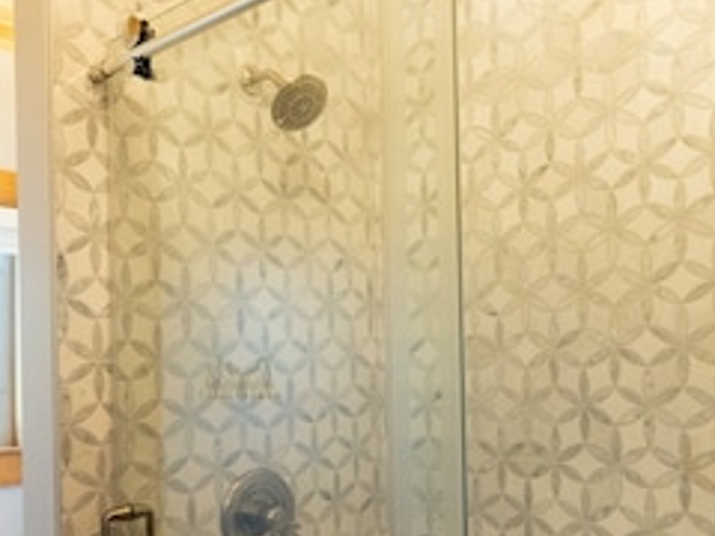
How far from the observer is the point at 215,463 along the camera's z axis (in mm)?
1349

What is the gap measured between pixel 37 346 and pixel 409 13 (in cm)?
80

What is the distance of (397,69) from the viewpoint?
1.28m

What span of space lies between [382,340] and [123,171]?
54 centimetres

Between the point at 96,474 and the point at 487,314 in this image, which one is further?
the point at 487,314

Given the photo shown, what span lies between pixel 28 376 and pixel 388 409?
2.00 feet

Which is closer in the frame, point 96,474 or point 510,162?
point 96,474

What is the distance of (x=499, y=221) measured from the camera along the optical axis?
1.53m

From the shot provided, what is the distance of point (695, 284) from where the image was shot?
127 centimetres

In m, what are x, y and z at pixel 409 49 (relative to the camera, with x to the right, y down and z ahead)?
(0.08, -0.33, 1.25)

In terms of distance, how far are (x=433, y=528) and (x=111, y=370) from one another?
61 centimetres

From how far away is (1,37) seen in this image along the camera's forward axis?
2731 millimetres

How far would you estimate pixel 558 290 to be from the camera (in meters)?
1.44

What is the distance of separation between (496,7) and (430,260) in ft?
2.04

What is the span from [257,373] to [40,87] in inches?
23.2

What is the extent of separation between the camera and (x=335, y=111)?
139 cm

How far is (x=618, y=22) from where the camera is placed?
1416 millimetres

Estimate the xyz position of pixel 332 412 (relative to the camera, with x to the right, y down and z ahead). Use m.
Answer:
(-0.05, 0.27, 1.40)

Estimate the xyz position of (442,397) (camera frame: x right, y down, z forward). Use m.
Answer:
(0.13, 0.20, 1.17)

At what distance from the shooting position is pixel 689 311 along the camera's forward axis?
1270 mm
